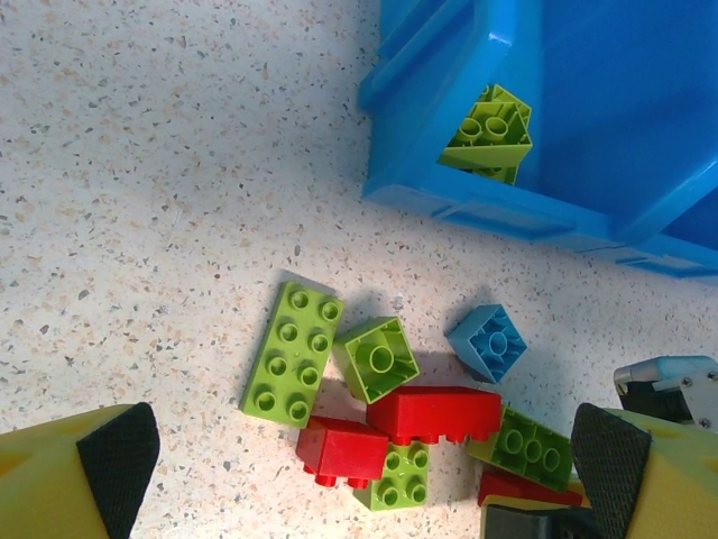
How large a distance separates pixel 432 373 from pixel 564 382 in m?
0.109

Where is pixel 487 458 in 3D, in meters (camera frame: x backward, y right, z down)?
(-0.234, 0.069, 0.102)

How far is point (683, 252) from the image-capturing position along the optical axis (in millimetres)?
278

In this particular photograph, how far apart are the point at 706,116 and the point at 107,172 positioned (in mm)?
278

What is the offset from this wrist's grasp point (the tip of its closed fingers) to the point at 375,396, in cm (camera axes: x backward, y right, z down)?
(-11.4, 0.6, 2.7)

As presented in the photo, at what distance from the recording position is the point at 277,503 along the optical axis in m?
0.204

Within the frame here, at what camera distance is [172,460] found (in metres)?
0.186

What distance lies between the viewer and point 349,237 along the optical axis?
0.771ft

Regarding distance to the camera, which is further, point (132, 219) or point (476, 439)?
point (476, 439)

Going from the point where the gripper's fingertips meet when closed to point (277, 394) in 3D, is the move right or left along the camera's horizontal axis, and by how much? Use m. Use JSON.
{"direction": "left", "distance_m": 0.038}

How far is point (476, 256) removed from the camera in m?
0.272

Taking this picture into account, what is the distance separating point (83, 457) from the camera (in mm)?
70

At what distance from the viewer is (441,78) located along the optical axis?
17.4cm

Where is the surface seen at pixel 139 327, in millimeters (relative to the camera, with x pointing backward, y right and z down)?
(-187, -94, 25)

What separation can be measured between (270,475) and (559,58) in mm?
314

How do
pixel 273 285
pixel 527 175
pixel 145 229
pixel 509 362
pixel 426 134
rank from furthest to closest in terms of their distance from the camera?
pixel 527 175
pixel 509 362
pixel 273 285
pixel 145 229
pixel 426 134

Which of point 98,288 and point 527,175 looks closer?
point 98,288

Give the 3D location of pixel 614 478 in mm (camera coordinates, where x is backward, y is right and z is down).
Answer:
(-79, 47, 39)

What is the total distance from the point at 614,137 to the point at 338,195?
0.163m

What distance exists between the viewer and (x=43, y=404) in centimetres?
16.9

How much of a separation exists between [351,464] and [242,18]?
22.2 cm

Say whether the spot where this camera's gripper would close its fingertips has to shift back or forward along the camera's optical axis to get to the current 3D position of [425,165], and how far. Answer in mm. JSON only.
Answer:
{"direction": "forward", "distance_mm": 89}

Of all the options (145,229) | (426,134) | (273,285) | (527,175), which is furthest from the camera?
(527,175)

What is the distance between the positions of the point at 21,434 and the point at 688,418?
0.199 meters

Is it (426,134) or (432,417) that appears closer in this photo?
(426,134)

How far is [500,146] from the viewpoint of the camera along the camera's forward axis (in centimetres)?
23.0

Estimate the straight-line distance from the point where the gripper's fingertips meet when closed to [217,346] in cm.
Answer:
12.6
